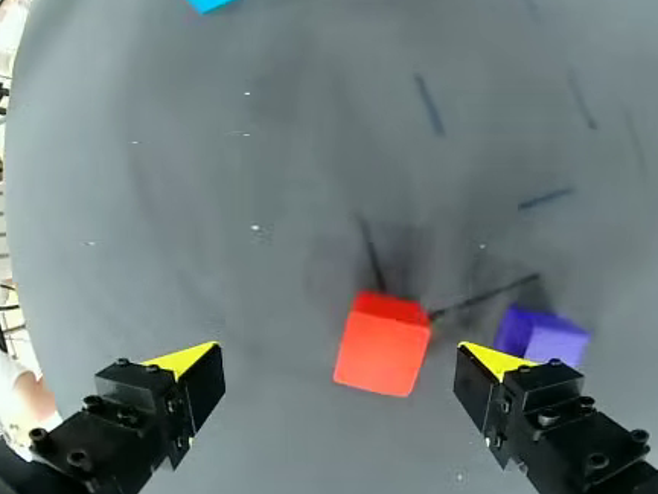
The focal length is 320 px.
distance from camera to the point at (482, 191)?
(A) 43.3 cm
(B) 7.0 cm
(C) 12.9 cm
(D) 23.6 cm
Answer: C
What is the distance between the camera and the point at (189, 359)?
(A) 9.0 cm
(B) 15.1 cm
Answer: A
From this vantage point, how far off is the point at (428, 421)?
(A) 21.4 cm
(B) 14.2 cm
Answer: B
